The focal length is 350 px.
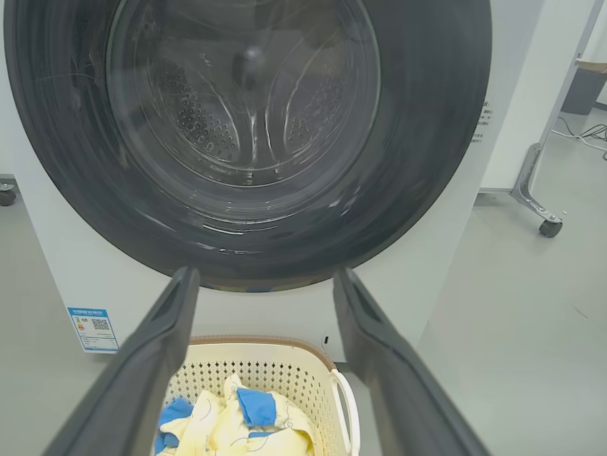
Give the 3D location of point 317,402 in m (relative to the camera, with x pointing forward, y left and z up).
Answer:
(0.486, -0.018, -0.240)

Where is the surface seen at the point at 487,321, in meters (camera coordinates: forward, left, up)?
(0.787, -0.387, -0.199)

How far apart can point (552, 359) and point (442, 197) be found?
498mm

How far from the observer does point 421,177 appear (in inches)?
15.51

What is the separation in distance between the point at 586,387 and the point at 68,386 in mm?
913

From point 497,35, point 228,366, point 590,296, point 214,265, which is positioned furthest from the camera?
point 590,296

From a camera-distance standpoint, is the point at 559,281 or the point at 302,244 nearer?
the point at 302,244

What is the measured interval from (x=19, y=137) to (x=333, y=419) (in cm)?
51.0

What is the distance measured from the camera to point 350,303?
0.090 metres

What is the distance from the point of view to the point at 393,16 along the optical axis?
1.073 ft

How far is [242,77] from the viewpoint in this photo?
401 millimetres

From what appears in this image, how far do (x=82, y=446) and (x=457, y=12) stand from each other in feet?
1.256

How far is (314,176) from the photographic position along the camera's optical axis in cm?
45.4

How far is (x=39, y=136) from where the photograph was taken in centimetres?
34.8

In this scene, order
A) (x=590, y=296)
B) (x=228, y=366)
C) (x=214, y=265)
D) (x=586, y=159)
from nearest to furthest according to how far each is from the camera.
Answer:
(x=214, y=265)
(x=228, y=366)
(x=590, y=296)
(x=586, y=159)

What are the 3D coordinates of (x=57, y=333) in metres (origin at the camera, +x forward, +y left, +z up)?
(0.639, 0.485, -0.211)

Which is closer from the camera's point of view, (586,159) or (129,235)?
(129,235)

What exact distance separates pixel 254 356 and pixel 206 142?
1.035ft

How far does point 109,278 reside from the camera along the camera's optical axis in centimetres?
49.0

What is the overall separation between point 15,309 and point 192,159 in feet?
1.944

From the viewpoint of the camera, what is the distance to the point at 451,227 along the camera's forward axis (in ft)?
1.578

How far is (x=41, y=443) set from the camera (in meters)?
0.471

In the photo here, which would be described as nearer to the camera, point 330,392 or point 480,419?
point 330,392
